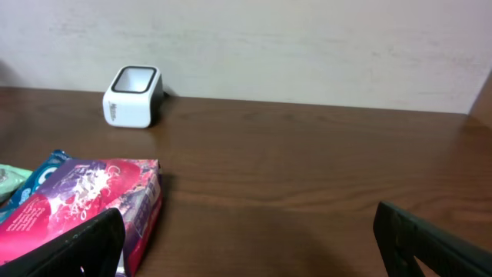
how far ahead of the gripper tips is the Oreo packet near <58, 156> along its axis
[m]
=> 0.222 m
How far do I shift left or right to line up with the Oreo packet near <58, 156> in m?
=> 0.254 m left
